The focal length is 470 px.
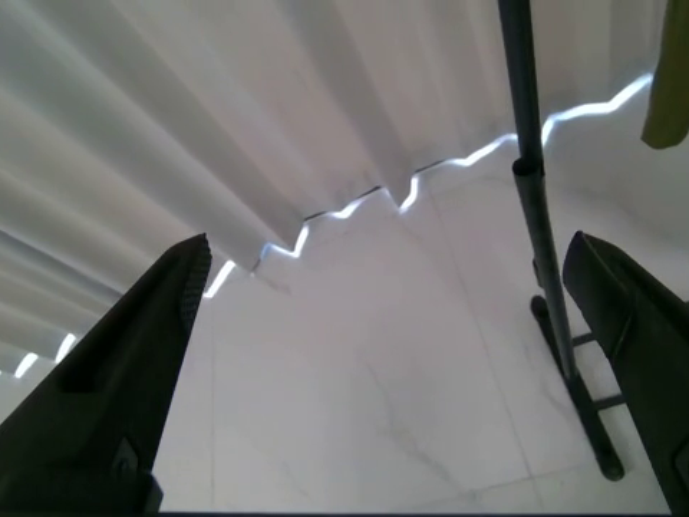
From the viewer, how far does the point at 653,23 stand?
42.93 inches

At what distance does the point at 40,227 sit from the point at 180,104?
530mm

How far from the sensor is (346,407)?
3.959 feet

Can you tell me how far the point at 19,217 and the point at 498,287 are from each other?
1.24 metres

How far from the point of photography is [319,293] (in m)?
1.42

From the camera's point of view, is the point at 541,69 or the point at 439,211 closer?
the point at 541,69

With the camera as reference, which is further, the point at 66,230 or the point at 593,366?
the point at 66,230

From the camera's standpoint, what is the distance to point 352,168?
135.2 centimetres

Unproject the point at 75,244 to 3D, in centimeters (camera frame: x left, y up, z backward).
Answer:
(75.8, 3.8, -131.0)

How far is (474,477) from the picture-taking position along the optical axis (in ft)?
3.28

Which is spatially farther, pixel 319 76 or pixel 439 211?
pixel 439 211

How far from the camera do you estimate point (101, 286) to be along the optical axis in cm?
145.9

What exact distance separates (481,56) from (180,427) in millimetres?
1329

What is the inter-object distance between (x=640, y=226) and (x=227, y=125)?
3.420ft

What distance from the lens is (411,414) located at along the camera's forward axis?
1127 millimetres

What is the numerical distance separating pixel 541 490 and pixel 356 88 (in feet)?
3.22

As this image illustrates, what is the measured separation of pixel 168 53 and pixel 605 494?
1.26 meters

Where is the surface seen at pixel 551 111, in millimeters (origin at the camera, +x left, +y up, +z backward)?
(-571, 405, -1268)

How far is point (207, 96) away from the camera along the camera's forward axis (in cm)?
108.8

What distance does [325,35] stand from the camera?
3.305 feet

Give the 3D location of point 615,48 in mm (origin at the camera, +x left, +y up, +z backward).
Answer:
(-669, 520, -1133)
